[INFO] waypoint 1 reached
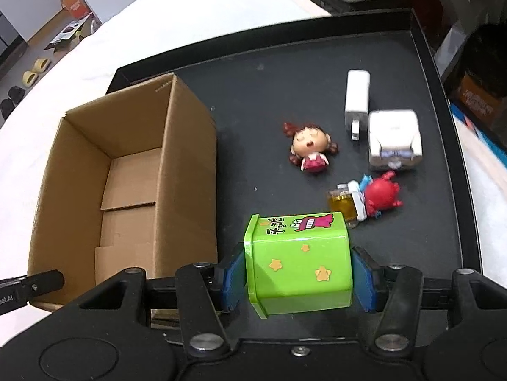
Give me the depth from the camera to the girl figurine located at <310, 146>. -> 10.3 in.
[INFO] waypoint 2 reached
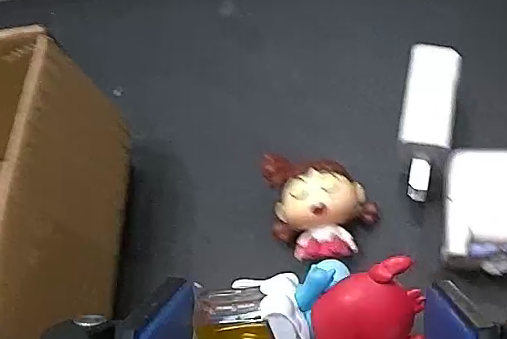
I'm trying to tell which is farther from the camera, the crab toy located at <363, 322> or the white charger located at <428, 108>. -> The white charger.
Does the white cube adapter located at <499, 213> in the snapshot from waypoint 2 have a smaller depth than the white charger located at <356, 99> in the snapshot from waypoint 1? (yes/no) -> Yes.
